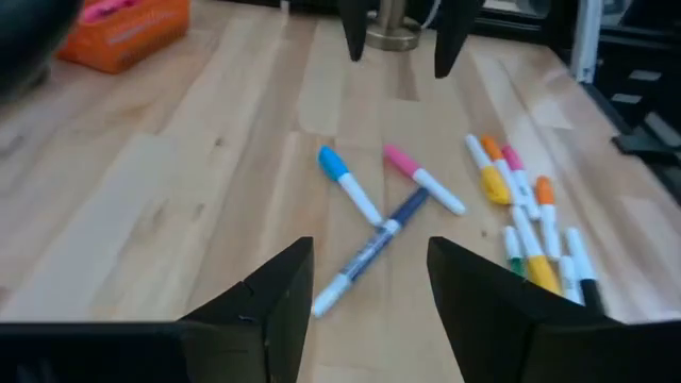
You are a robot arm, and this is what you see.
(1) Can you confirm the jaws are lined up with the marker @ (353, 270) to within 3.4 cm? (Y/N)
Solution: N
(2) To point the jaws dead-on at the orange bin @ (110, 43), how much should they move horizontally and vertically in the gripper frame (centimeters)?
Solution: It's 23.8 cm to the left and 8.1 cm up in the gripper's frame.
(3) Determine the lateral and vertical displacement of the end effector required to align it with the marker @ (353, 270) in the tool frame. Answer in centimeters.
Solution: The in-plane displacement from the gripper axis to the marker @ (353, 270) amounts to 0.3 cm to the left and 6.6 cm down.
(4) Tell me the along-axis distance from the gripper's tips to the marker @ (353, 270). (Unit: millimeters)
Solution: 95 mm more.
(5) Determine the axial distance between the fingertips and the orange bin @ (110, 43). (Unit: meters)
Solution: Estimated 0.265 m.
